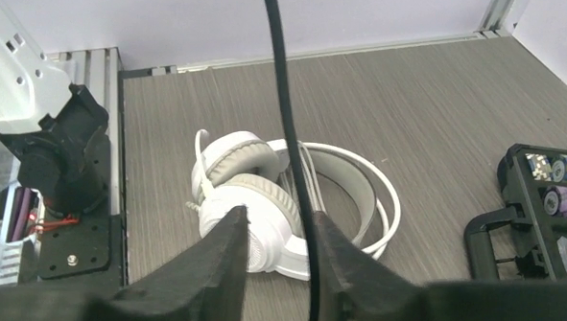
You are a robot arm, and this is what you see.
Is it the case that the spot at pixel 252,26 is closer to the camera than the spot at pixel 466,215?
No
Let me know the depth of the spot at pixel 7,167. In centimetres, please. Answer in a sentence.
The spot at pixel 7,167 sits about 51.7 cm away.
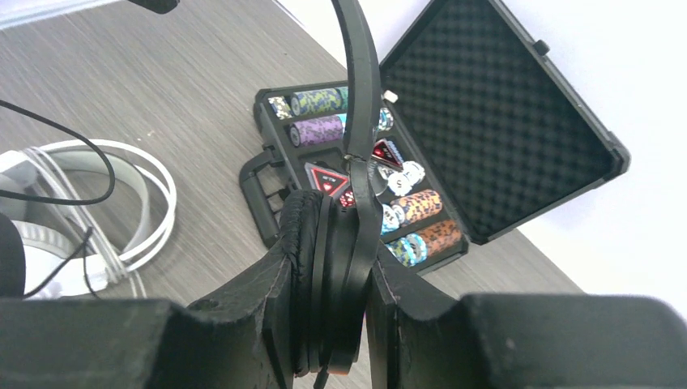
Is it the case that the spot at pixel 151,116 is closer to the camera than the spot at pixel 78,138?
No
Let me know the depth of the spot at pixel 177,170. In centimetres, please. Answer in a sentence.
The spot at pixel 177,170 sits about 46.6 cm away.
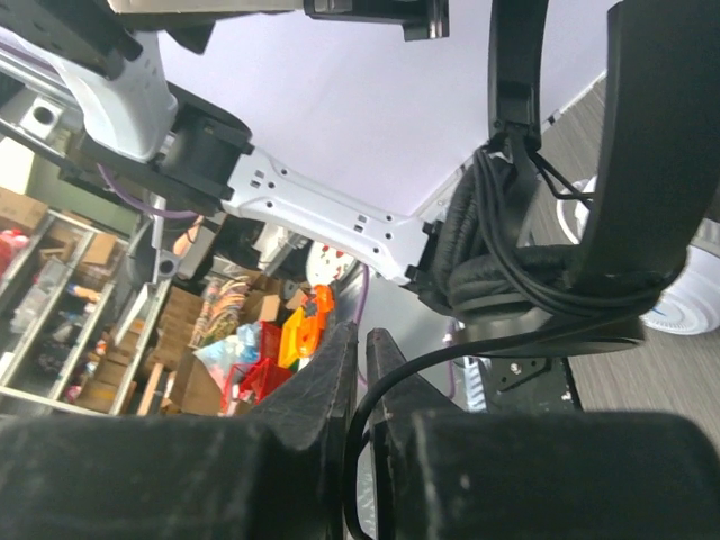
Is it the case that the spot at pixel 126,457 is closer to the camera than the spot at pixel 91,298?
Yes
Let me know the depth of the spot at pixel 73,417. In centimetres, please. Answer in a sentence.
The spot at pixel 73,417 sits about 3.5 cm away.
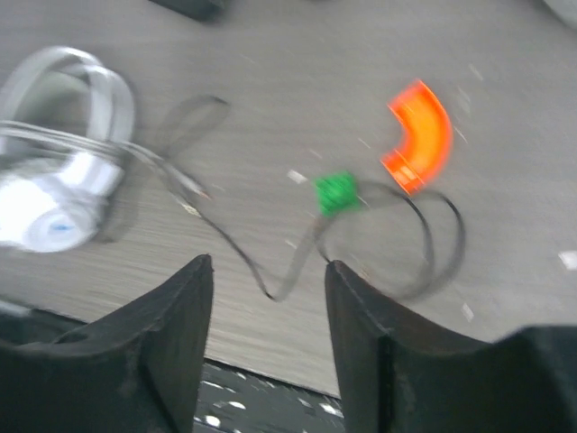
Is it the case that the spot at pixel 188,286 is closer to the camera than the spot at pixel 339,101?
Yes
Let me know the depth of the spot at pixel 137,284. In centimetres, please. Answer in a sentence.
The spot at pixel 137,284 sits about 42.3 cm away.
